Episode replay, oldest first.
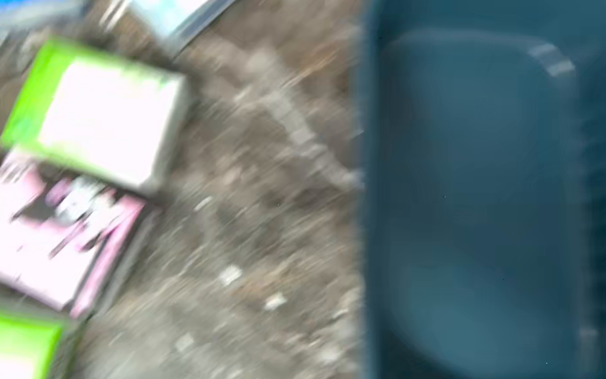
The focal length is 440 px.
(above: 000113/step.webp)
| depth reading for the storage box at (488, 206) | 26.1 cm |
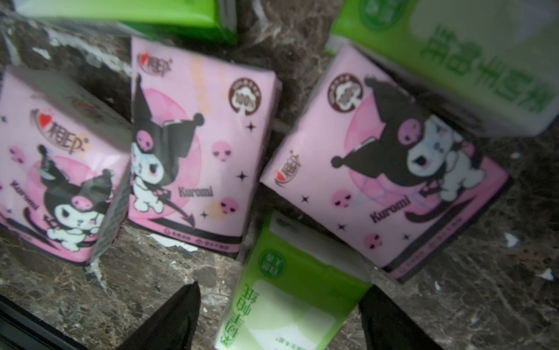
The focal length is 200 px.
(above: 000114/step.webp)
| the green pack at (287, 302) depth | 8.7 cm |
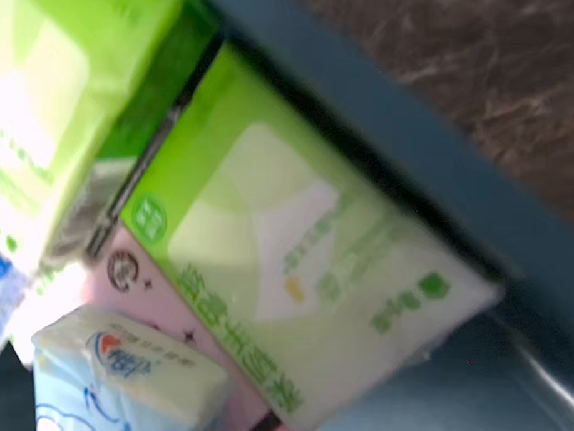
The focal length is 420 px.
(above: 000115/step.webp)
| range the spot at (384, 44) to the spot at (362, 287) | 6.1 cm |
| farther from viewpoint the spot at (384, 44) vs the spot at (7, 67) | the spot at (384, 44) |
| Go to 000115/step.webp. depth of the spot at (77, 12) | 7.5 cm |
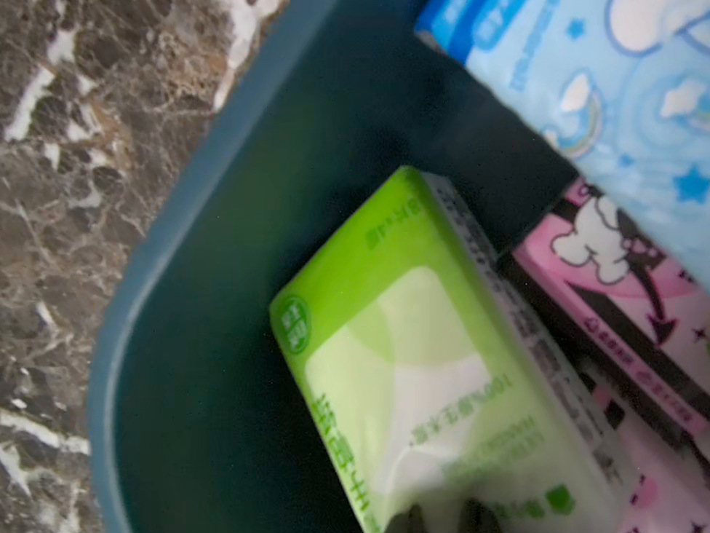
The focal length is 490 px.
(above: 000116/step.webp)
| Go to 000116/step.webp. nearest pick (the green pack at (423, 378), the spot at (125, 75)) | the green pack at (423, 378) |
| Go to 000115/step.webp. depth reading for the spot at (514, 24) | 11.2 cm |
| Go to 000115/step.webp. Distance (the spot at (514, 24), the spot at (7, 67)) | 11.0 cm |
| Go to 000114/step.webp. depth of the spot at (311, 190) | 7.2 cm |
